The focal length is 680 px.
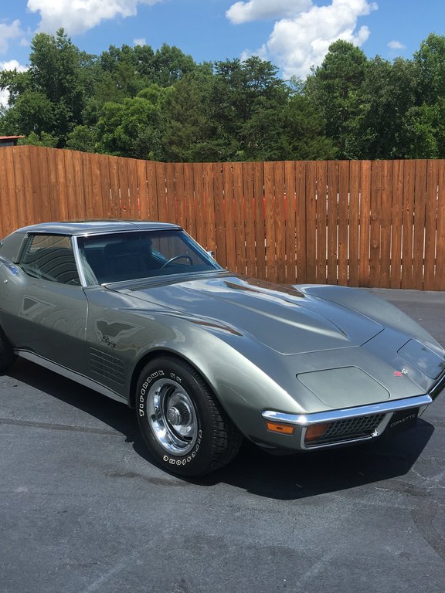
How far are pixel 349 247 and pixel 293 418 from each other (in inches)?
330

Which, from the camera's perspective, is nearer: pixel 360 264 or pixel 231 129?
pixel 360 264

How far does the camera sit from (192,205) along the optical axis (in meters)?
12.4

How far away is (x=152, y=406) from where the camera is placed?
4.06 metres

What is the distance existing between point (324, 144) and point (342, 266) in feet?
142

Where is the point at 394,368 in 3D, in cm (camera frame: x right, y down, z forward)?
(99, 42, 393)

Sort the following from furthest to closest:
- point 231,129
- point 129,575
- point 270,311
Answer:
1. point 231,129
2. point 270,311
3. point 129,575

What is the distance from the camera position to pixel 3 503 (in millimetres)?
3653

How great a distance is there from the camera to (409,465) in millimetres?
4150

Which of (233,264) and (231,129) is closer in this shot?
(233,264)

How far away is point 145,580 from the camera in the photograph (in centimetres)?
291

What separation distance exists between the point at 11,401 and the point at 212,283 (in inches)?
76.7

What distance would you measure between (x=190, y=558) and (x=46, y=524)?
0.82m

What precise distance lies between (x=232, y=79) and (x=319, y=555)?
55.2m

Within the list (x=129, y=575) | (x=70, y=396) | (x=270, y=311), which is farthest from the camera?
(x=70, y=396)

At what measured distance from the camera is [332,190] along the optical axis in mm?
11381

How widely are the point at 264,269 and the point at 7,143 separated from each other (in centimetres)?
3787

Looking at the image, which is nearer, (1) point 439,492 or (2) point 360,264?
(1) point 439,492

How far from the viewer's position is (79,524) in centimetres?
342

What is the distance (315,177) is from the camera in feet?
37.6

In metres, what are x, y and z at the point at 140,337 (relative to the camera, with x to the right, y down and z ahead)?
(-0.50, 0.25, 4.14)

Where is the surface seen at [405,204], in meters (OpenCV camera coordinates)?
(2.93, -1.47, 11.03)

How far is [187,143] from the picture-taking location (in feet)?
186
